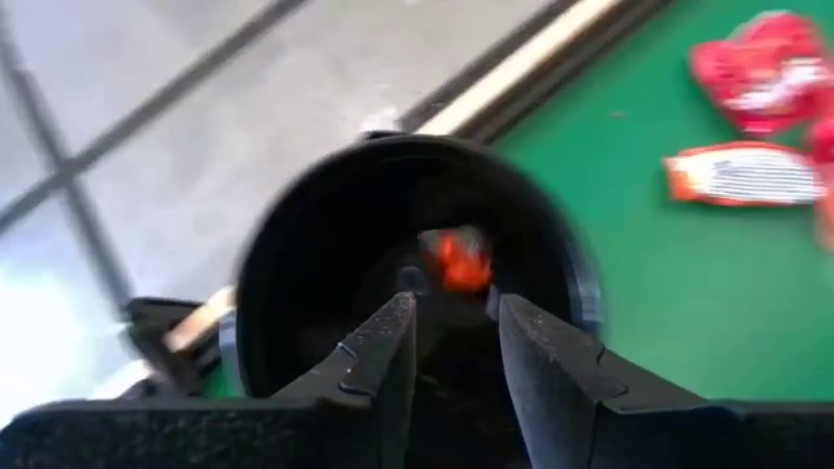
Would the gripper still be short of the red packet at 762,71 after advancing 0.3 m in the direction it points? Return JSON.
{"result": false}
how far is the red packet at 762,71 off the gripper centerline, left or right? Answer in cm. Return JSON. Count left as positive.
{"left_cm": -20.2}
